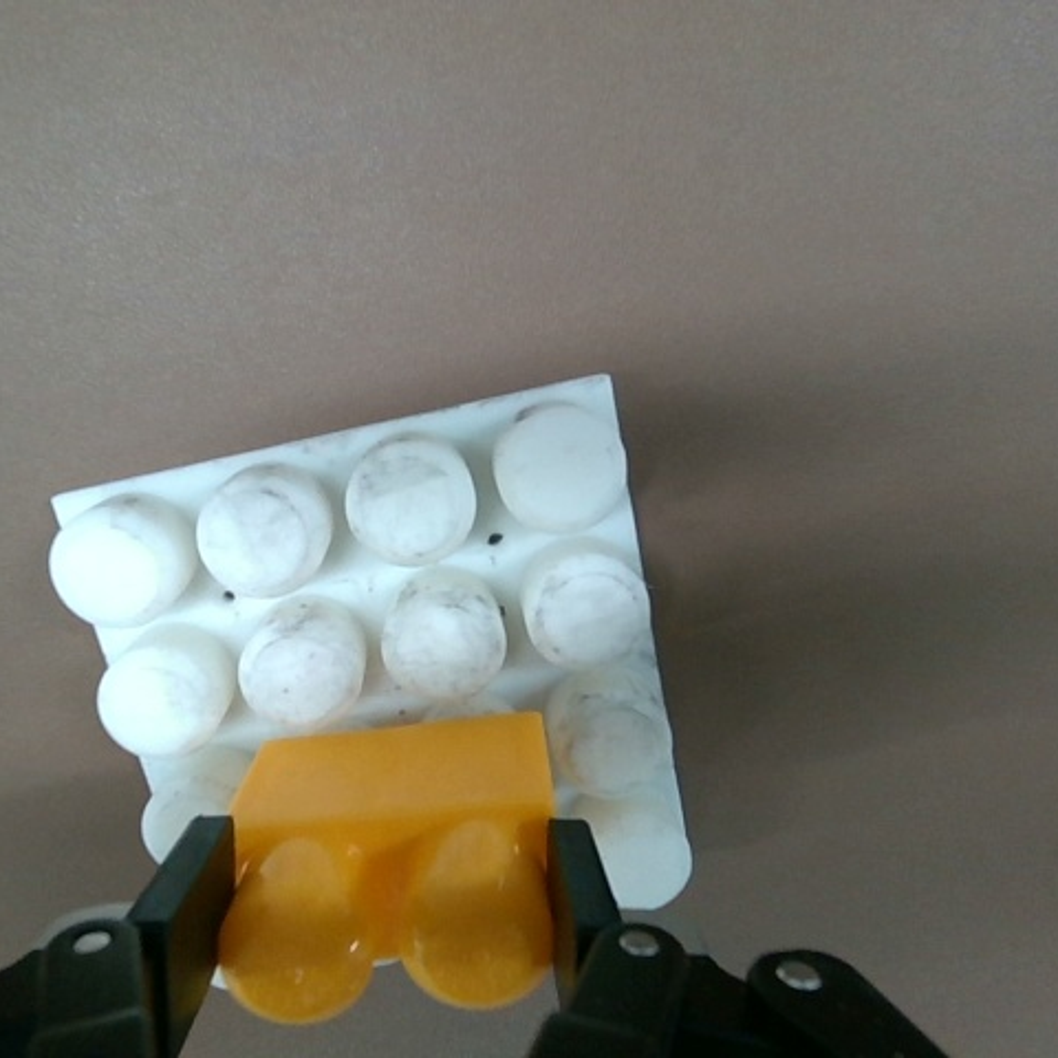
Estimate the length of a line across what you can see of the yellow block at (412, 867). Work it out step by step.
Actual size ≈ 5.2 cm
Endpoints: (239, 881), (542, 858)
Size in the image = √((542 − 239)² + (881 − 858)²) = 304 px
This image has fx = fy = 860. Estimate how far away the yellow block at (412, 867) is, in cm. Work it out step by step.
Depth = focal length × actual size ÷ size in the image = 860 × 5.2 ÷ 304 = 14.7 cm
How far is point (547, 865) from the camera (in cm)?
14.8
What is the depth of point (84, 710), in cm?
20.8
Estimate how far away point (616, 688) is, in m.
0.187
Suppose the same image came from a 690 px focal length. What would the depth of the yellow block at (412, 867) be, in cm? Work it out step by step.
Depth = focal length × actual size ÷ size in the image = 690 × 5.2 ÷ 304 = 11.8 cm
